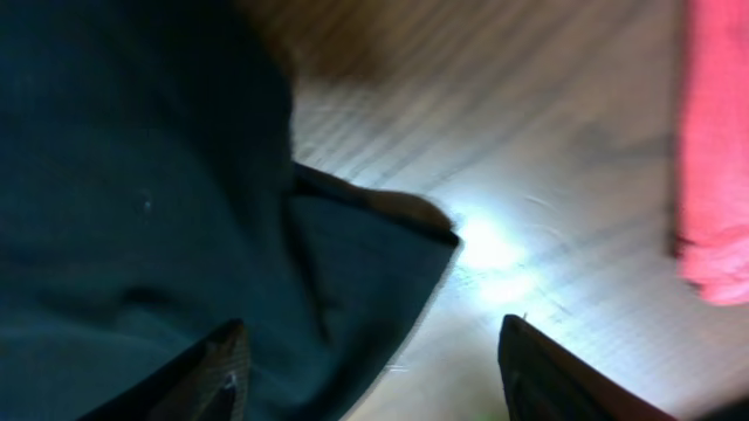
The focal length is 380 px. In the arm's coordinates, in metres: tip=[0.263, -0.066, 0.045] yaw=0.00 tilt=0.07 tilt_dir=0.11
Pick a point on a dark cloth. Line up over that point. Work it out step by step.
Dark cloth: at (172, 234)
Spot straight below the gripper: (360, 236)
Offset right in the picture ≈ -0.071 m
Offset up in the picture ≈ 0.003 m
Picture right, in the arm's axes = (cos(yaw), sin(yaw)) = (cos(0.00), sin(0.00)) = (1.000, 0.000)
Picture up, in the arm's axes = (-sin(yaw), cos(yaw)) = (0.000, 1.000)
Move = offset right × picture right + offset up × picture up = -0.071 × (1.000, 0.000) + 0.003 × (0.000, 1.000) = (-0.071, 0.003) m
New position = tip + move = (0.263, -0.066) + (-0.071, 0.003) = (0.192, -0.063) m
Distance to move = √((-0.071)² + 0.003²) = 0.071 m
Lined up before the move (within 0.02 m)? 0.071 ≥ 0.02, so no
